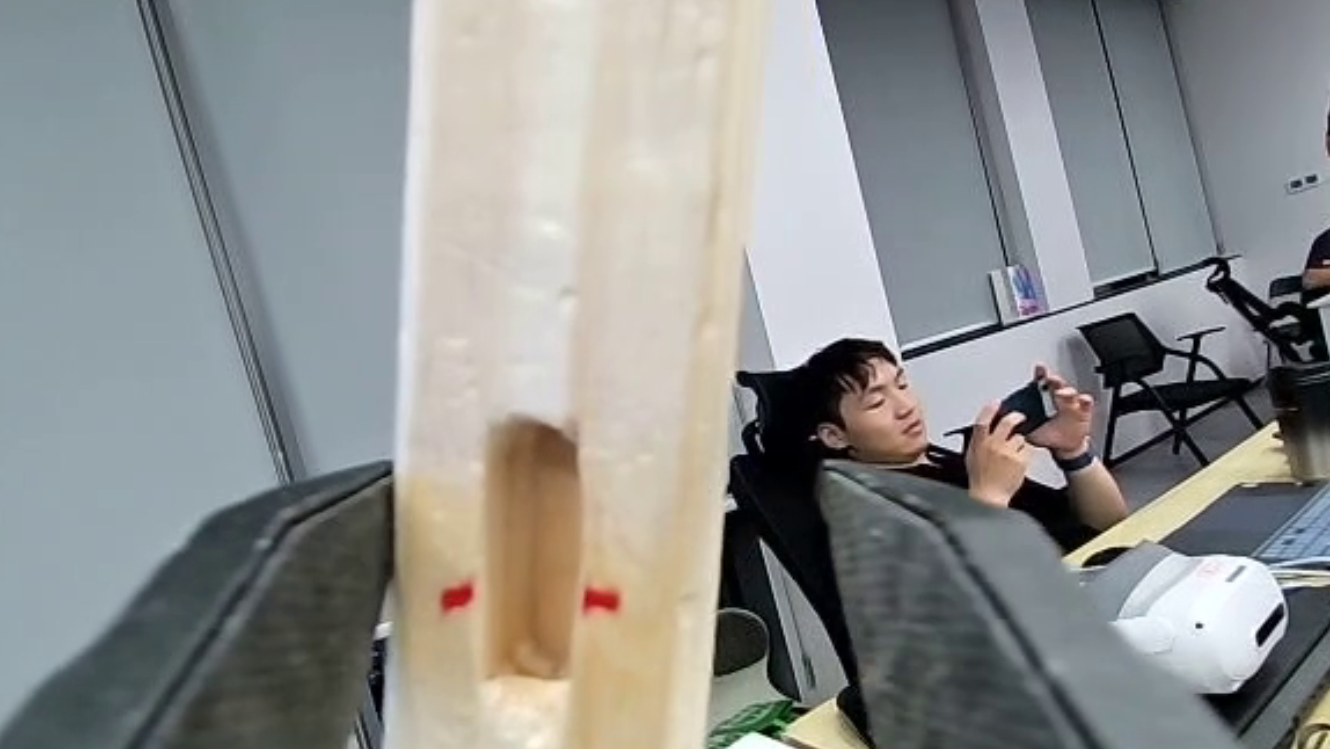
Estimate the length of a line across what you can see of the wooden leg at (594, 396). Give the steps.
Physical span ≈ 3.9 cm
Endpoints: (401, 389), (725, 401)
Span in pixels = √((725 − 401)² + (401 − 389)²) = 324 px
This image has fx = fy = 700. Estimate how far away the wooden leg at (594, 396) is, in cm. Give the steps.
Depth = focal length × physical span ÷ span in pixels = 700 × 3.9 ÷ 324 = 8.4 cm
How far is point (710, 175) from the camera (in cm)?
7.8
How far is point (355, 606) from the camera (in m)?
0.078
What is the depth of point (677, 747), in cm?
8.3
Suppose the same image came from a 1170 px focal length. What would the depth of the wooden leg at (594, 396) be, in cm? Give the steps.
Depth = focal length × physical span ÷ span in pixels = 1170 × 3.9 ÷ 324 = 14.1 cm
